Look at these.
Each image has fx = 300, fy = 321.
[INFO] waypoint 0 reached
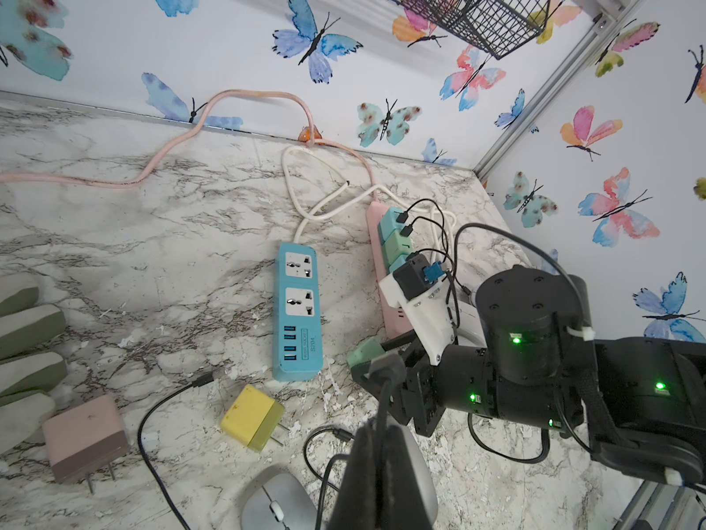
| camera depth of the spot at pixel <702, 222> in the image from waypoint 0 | 49.4 cm |
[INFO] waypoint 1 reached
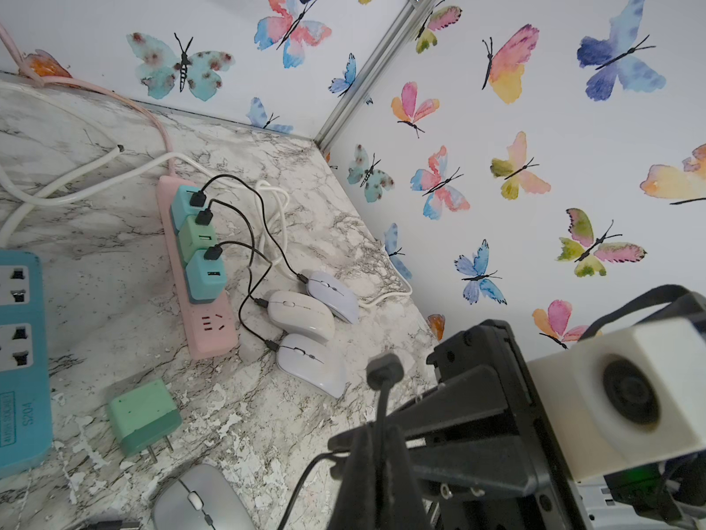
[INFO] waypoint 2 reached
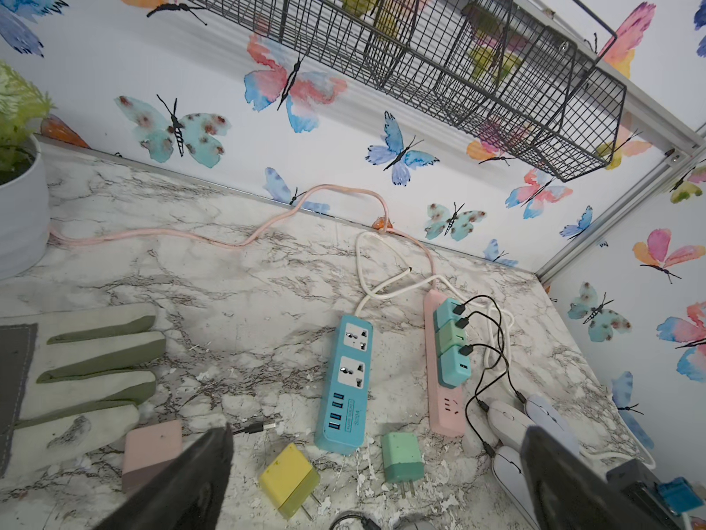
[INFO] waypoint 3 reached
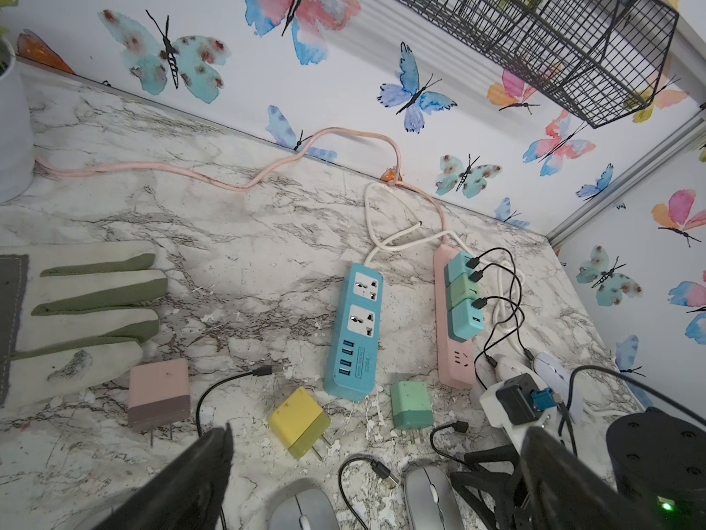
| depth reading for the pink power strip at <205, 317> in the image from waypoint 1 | 34.5 cm |
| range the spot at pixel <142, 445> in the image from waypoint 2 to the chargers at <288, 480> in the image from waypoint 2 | 13.1 cm |
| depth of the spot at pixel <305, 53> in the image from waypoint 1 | 60.4 cm |
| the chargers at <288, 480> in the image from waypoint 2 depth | 28.5 cm |
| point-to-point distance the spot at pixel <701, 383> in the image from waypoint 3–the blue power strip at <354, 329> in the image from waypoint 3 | 68.9 cm |
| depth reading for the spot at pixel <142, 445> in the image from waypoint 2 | 26.5 cm |
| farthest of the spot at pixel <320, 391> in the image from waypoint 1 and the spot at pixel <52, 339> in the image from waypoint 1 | The spot at pixel <320, 391> in the image from waypoint 1 |
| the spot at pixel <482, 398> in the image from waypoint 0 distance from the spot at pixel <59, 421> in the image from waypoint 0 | 32.6 cm |
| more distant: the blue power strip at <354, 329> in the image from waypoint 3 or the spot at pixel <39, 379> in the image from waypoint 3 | The blue power strip at <354, 329> in the image from waypoint 3 |
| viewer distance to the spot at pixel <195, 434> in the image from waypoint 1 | 30.5 cm |
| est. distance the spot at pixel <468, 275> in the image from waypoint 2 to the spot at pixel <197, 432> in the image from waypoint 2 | 56.9 cm |
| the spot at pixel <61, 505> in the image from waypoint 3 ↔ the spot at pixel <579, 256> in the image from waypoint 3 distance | 99.7 cm |
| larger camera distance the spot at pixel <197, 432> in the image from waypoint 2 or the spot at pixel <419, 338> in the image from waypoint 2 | The spot at pixel <419, 338> in the image from waypoint 2 |
